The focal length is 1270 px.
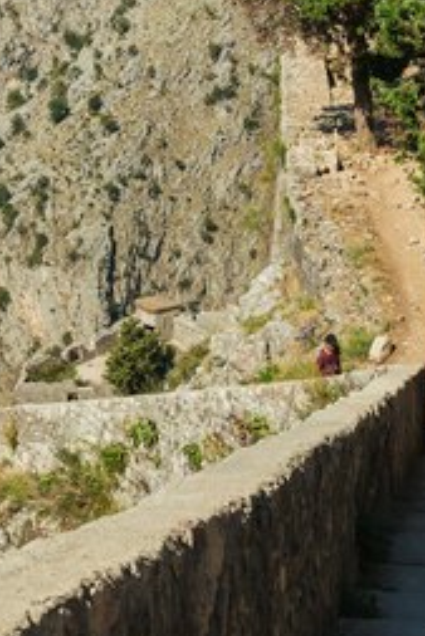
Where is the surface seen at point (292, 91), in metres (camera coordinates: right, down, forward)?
(2.73, -7.68, 42.65)

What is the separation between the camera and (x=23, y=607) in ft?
9.24

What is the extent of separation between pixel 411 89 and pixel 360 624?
7.38m

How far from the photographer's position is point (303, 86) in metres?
43.0

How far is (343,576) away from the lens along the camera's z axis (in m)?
7.08

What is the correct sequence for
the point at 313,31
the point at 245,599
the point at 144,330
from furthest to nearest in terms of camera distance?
the point at 144,330 > the point at 313,31 > the point at 245,599

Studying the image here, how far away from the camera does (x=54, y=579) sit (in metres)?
3.10

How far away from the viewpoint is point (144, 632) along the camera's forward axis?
3439mm

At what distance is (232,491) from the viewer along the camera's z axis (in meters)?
4.69

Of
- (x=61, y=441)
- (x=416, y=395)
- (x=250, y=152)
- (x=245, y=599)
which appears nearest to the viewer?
(x=245, y=599)

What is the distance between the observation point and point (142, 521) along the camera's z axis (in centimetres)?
396

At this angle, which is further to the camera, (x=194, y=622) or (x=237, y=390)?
(x=237, y=390)

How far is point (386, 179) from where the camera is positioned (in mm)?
31574

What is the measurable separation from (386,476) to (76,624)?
23.9 feet

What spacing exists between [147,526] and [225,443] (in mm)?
14794

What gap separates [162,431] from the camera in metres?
21.2

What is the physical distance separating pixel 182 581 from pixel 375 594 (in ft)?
12.7

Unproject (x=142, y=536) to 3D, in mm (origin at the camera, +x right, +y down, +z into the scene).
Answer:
(-195, 609, 3672)

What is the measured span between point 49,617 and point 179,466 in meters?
16.9

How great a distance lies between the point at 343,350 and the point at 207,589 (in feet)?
66.7

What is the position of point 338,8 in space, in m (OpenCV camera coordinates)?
(2.91, -7.17, 28.95)

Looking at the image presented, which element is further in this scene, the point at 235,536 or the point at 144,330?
the point at 144,330

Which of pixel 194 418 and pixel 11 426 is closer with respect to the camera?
pixel 194 418
